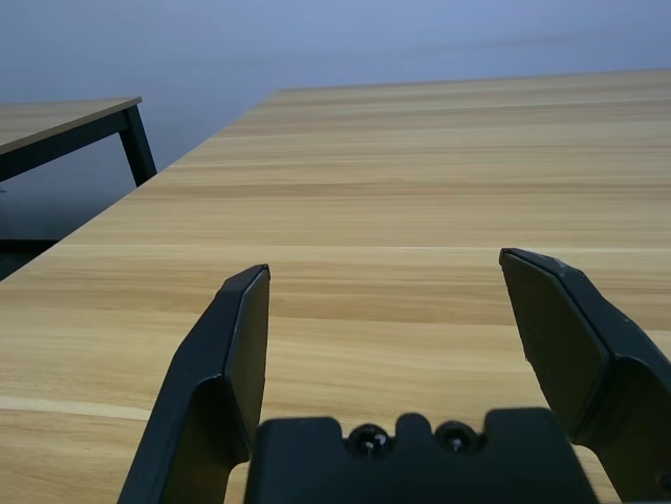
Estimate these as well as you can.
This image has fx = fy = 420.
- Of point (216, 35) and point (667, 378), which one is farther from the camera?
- Point (216, 35)
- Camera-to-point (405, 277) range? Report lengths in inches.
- 9.4 inches
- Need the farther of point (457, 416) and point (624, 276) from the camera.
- Point (624, 276)
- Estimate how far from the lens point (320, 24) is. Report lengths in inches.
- 29.5 inches
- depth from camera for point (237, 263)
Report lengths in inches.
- 10.7 inches
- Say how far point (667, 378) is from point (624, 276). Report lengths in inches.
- 7.3 inches
